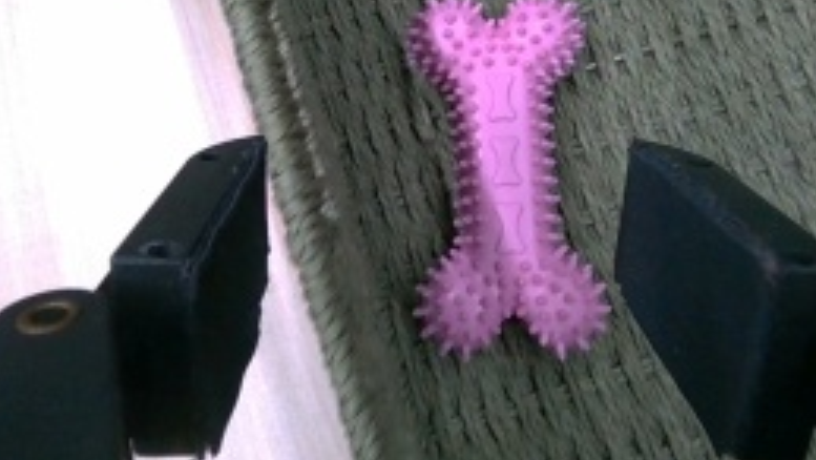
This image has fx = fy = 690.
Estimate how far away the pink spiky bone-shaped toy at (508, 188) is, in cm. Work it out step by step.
Actual size: about 9.5 cm
Edge pixels: (502, 15), (513, 317)
Size in pixels = sqrt((513 - 502)^2 + (317 - 15)^2) = 302 px
Depth = focal length * actual size / size in pixels = 690 * 9.5 / 302 = 21.7 cm
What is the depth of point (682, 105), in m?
0.240
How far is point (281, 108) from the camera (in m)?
0.132
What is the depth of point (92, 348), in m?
0.061
